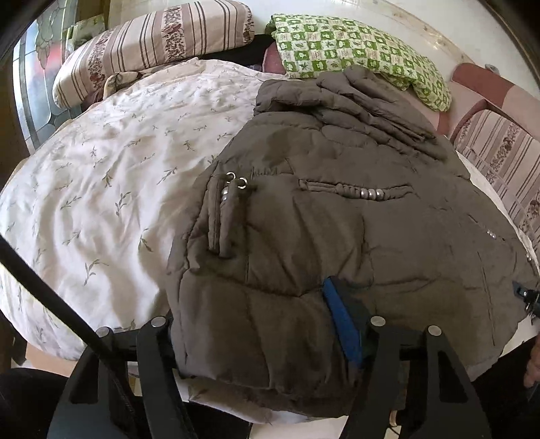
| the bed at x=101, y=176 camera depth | 16.1 cm |
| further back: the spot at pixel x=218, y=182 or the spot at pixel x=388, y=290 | the spot at pixel x=218, y=182 |
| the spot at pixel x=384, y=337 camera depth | 5.9 cm |
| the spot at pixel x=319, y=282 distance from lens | 10.7 cm |
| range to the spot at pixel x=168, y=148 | 20.4 cm |
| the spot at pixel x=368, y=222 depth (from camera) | 14.3 cm |
